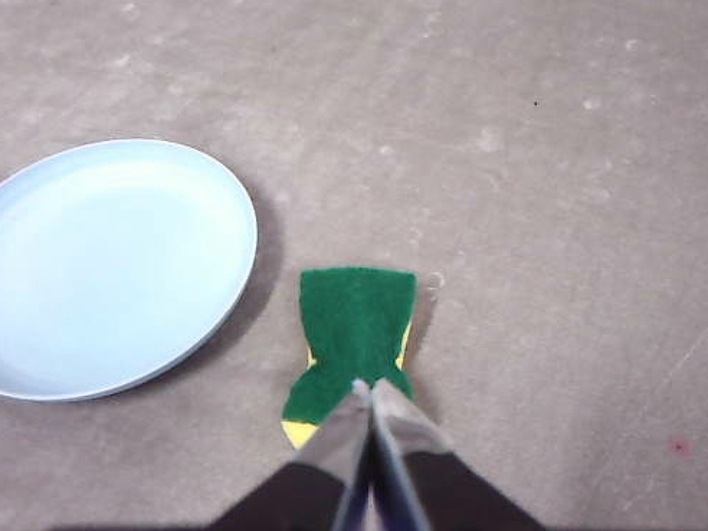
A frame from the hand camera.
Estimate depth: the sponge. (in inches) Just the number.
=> 13.7
